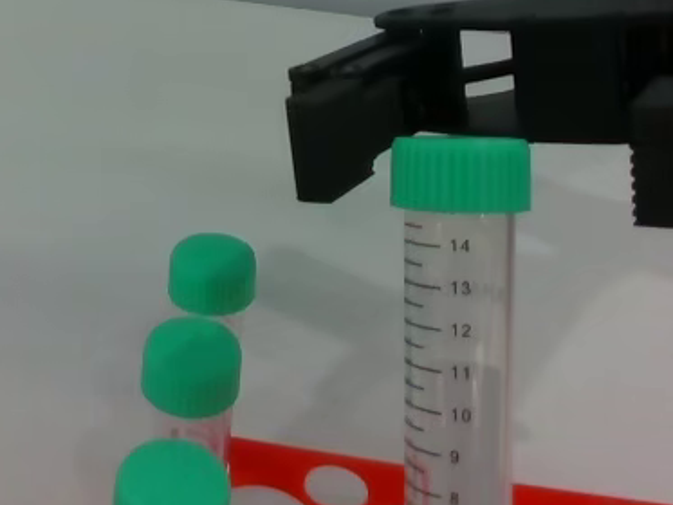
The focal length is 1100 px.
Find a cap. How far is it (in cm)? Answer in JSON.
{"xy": [174, 496], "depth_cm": 19.4}
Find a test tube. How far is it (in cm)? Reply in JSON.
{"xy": [190, 379], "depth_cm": 22.6}
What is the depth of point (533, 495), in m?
0.29
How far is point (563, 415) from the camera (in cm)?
40.1
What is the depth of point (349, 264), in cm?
47.5
